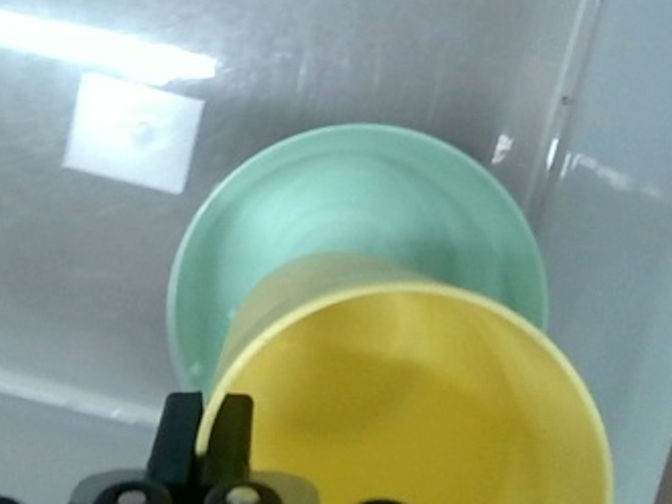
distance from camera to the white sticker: 0.291 meters
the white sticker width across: 0.046 meters
